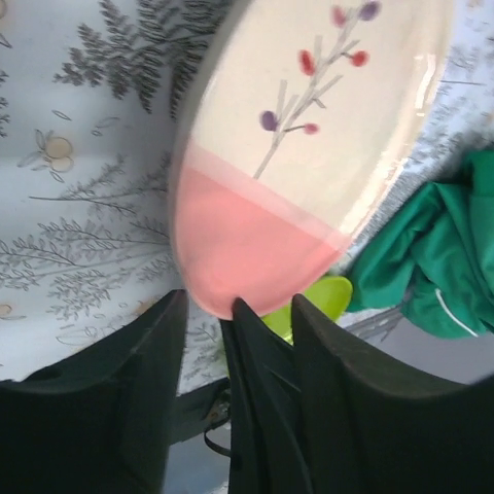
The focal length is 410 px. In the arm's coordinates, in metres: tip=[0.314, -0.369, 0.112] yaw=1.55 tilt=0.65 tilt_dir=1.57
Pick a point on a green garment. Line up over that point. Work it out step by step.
Green garment: pixel (477, 244)
Spot straight below the gripper: (184, 242)
Offset right in the image ≈ 0.267 m
Offset up in the image ≈ -0.146 m
Image right, in the arm's axes = (cos(yaw), sin(yaw)) = (cos(1.55), sin(1.55)) = (0.021, 1.000)
Image up, in the arm's axes = (-sin(yaw), cos(yaw)) = (-1.000, 0.021)
Move = offset right × image right + offset up × image up = 0.267 × (0.021, 1.000) + (-0.146) × (-1.000, 0.021) = (0.152, 0.264) m
Target = tip + move = (0.314, -0.369) + (0.152, 0.264) = (0.466, -0.105) m
Distance to move = √(0.152² + 0.264²) = 0.305 m
Lined up to begin with (within 0.02 m)? 0.305 ≥ 0.02, so no
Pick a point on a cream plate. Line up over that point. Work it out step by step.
Cream plate: pixel (310, 102)
Spot straight below the gripper: (184, 242)
Offset right in the image ≈ 0.079 m
Offset up in the image ≈ 0.031 m
Image right, in the arm's axes = (cos(yaw), sin(yaw)) = (cos(1.55), sin(1.55)) = (0.021, 1.000)
Image up, in the arm's axes = (-sin(yaw), cos(yaw)) = (-1.000, 0.021)
Move = offset right × image right + offset up × image up = 0.079 × (0.021, 1.000) + 0.031 × (-1.000, 0.021) = (-0.029, 0.080) m
Target = tip + move = (0.314, -0.369) + (-0.029, 0.080) = (0.285, -0.289) m
Distance to move = √((-0.029)² + 0.080²) = 0.085 m
Lined up to begin with (within 0.02 m)? 0.085 ≥ 0.02, so no
